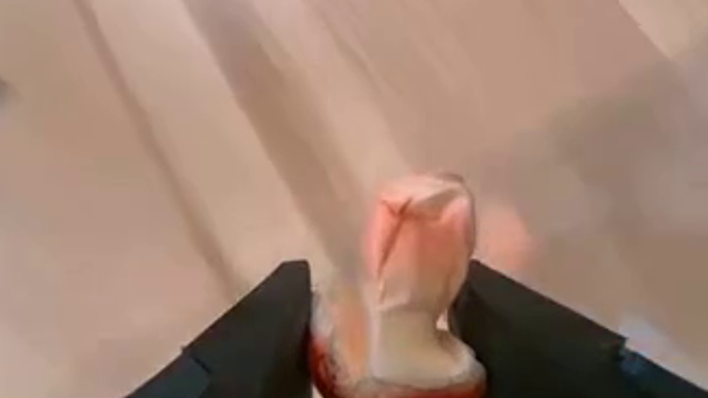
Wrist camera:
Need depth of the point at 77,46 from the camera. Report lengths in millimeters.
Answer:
319 millimeters
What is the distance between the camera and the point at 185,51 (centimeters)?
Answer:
30.2 centimeters
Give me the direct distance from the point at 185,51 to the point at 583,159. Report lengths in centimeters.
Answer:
16.9 centimeters
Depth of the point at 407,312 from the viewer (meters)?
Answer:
0.089 meters
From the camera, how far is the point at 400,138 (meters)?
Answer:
0.272 meters
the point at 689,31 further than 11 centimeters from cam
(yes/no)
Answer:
yes
